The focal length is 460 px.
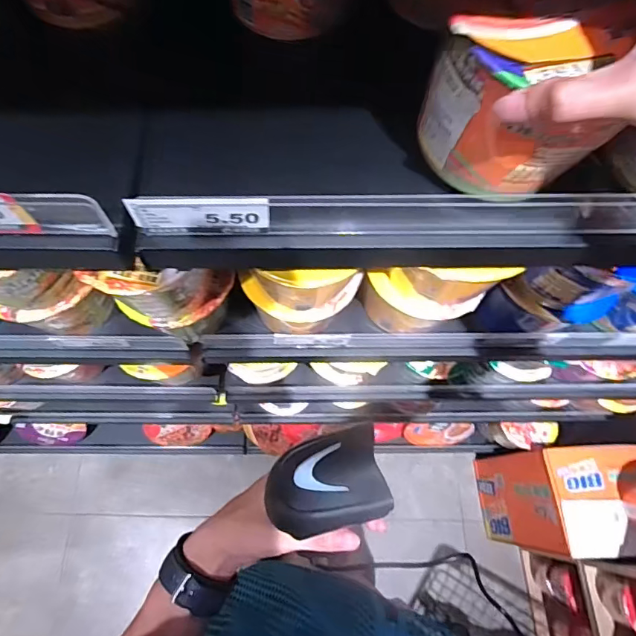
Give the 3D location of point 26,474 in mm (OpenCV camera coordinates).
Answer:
(-904, 482, 1359)

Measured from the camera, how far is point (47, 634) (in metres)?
1.216

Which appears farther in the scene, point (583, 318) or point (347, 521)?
point (583, 318)

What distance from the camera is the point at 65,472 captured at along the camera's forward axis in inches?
53.92

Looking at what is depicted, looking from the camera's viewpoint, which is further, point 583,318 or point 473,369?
point 473,369

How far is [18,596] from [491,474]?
1391 mm

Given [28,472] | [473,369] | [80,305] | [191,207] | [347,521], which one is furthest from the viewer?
[28,472]

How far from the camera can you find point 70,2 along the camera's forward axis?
33.7cm

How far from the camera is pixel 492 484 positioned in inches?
53.70

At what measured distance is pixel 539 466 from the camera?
1.125m

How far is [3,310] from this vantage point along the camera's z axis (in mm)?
452

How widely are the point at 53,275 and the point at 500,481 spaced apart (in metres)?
1.266

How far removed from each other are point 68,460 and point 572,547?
1.341 meters

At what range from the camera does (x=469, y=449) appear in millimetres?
1459

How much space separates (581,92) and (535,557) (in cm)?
145.5

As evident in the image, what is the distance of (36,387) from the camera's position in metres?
0.817

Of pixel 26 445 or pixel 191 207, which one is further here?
pixel 26 445

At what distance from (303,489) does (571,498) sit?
38.72 inches

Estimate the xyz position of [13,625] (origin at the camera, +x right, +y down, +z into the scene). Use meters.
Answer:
(-0.844, 0.849, 1.224)

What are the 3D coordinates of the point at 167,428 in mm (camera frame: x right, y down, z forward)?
(-417, 302, 1235)

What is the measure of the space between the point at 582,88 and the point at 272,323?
393mm

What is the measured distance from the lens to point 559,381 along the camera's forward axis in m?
0.858

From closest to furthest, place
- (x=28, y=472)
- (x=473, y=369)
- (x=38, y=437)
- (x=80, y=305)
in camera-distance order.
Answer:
1. (x=80, y=305)
2. (x=473, y=369)
3. (x=38, y=437)
4. (x=28, y=472)
